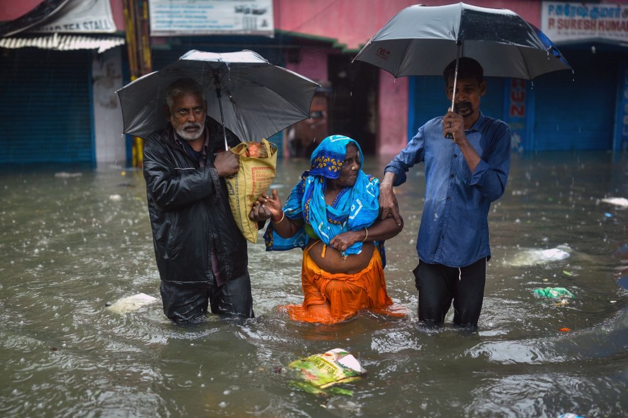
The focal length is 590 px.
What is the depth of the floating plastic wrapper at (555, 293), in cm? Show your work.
Opposite edges: (533, 292), (572, 293)
Real span ≈ 32.8 cm
Span in the image = √((572 − 533)² + (293 − 292)²) = 39 px
Depth = focal length × real span ÷ span in the image = 590 × 32.8 ÷ 39 = 496.2 cm
